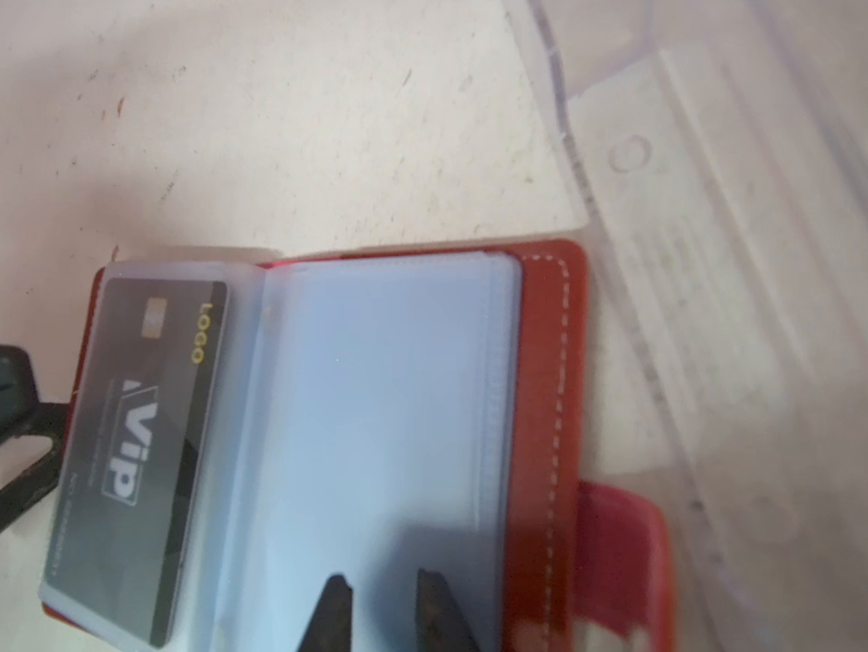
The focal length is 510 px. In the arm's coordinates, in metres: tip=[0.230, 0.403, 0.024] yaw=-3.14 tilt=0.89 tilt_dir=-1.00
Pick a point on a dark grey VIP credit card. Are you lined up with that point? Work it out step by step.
Dark grey VIP credit card: pixel (147, 441)
Spot straight below the gripper: (390, 594)
Offset right in the picture ~ -0.072 m
Offset up in the picture ~ 0.028 m
Picture right, in the arm's axes = (cos(yaw), sin(yaw)) = (cos(-3.14), sin(-3.14)) = (-1.000, -0.002)
Picture up, in the arm's axes = (-sin(yaw), cos(yaw)) = (0.002, -1.000)
Move = offset right * picture right + offset up * picture up = -0.072 * (-1.000, -0.002) + 0.028 * (0.002, -1.000) = (0.072, -0.028) m
Target = tip + move = (0.230, 0.403) + (0.072, -0.028) = (0.302, 0.375) m
Distance to move = sqrt(0.072**2 + (-0.028)**2) = 0.077 m
Lined up (within 0.02 m)? 0.077 >= 0.02, so no
